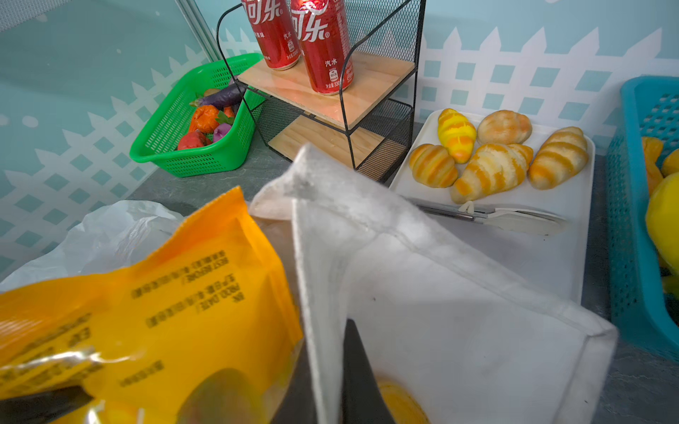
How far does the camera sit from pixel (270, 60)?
Somewhere near 40.7 cm.
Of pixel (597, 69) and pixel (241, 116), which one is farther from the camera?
Looks like pixel (241, 116).
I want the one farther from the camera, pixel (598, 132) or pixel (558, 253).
I'd go with pixel (598, 132).
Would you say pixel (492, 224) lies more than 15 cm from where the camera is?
yep
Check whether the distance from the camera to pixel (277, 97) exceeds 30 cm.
yep
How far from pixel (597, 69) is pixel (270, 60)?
50.3 cm or so.
